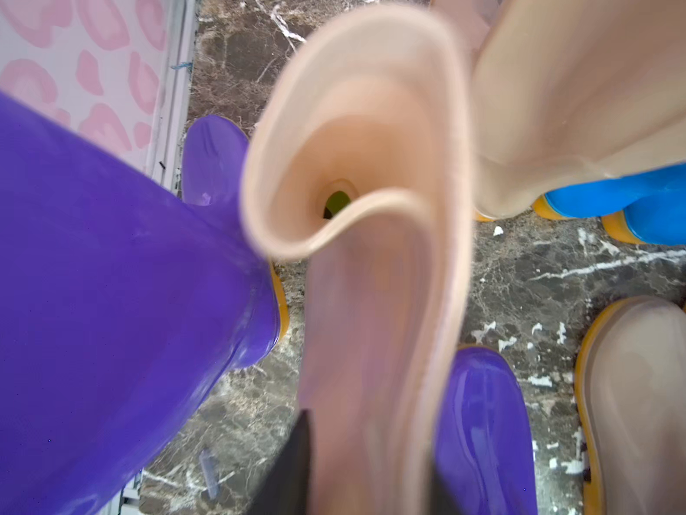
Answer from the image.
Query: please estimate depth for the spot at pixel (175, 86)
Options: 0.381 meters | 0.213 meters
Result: 0.381 meters
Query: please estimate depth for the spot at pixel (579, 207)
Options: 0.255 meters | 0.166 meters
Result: 0.255 meters
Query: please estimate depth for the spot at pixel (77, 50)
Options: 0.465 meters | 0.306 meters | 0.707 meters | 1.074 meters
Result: 0.306 meters
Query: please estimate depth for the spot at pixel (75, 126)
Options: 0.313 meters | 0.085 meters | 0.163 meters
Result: 0.313 meters
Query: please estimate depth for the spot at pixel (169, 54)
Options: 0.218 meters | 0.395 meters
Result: 0.395 meters
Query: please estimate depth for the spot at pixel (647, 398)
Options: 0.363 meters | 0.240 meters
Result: 0.240 meters
